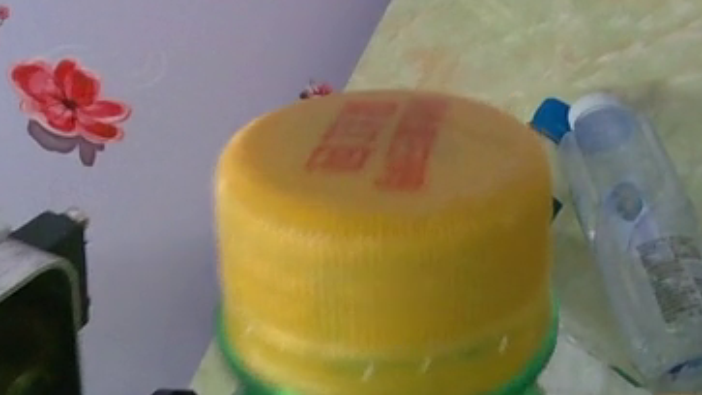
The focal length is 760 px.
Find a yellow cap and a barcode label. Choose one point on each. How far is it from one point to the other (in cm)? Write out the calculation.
Yellow cap: pixel (383, 215), depth ~ 7.2 cm
Barcode label: pixel (672, 260), depth ~ 33.8 cm
Gap across the image ~ 14.5 cm
Depth gap = 33.8 - 7.2 = 26.6 cm
Straight-line distance = sqrt(gap across the image**2 + depth gap**2) = sqrt(14.5**2 + 26.6**2) = 30.3 cm
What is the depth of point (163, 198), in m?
0.78
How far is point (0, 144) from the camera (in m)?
0.70
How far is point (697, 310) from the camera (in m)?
0.32
